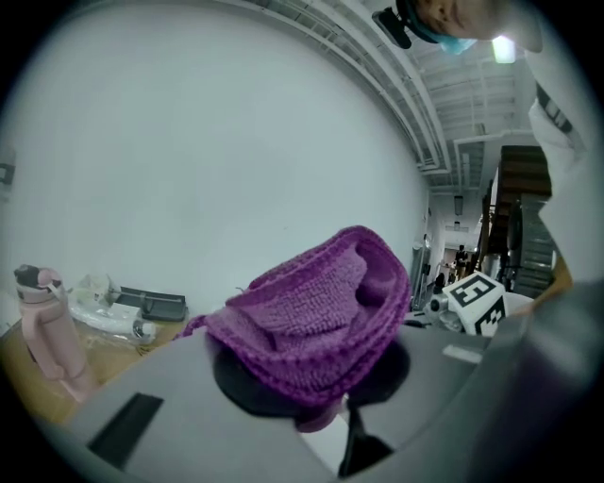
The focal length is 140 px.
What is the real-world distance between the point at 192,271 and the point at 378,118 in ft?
6.354

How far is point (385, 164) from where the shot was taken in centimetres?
118.8

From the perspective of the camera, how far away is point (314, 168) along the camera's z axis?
2.445 feet

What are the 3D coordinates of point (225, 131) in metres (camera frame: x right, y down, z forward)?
(-0.336, -0.467, 0.472)

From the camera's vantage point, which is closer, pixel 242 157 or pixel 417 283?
pixel 242 157

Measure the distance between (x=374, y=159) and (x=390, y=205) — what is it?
1.597 feet

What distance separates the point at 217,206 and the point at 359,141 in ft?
3.565

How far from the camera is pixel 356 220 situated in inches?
38.90

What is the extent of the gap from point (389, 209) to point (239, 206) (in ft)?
4.420

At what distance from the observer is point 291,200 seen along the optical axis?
690 mm

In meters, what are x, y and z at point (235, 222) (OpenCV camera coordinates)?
(-0.287, -0.079, 0.559)

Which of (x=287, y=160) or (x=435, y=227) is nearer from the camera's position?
(x=287, y=160)

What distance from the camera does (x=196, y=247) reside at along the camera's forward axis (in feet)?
1.582

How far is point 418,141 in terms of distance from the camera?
150.0 centimetres

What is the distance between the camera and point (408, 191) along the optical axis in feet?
5.201

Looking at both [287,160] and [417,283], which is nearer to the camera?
[287,160]

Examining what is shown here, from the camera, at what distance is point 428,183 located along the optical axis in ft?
7.729
